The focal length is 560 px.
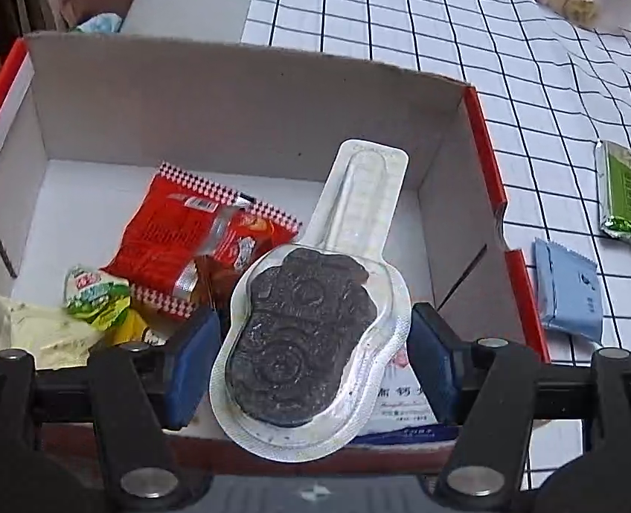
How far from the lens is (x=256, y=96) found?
0.33m

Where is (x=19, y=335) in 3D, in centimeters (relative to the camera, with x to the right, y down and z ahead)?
(-14.7, 4.3, 24.9)

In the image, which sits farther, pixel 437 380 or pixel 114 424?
pixel 437 380

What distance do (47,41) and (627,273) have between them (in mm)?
461

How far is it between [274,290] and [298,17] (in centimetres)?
43.1

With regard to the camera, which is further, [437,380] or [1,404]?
[437,380]

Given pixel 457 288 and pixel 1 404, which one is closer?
pixel 1 404

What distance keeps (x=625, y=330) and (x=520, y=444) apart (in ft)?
1.24

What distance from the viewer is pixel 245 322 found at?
0.480 ft

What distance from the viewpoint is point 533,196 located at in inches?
17.24

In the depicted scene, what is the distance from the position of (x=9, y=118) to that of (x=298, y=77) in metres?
0.17

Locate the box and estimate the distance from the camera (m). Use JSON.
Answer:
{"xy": [245, 91], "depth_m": 0.328}

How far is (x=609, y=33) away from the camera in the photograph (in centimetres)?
63.2

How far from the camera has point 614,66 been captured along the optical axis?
23.04 inches

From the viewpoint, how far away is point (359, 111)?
343 millimetres

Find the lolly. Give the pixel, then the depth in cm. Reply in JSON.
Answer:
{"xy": [301, 343], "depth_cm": 14.2}

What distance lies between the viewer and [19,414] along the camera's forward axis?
0.248 ft

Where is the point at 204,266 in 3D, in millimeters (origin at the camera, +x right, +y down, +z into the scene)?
(-59, 6, 292)

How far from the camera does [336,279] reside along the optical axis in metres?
0.15
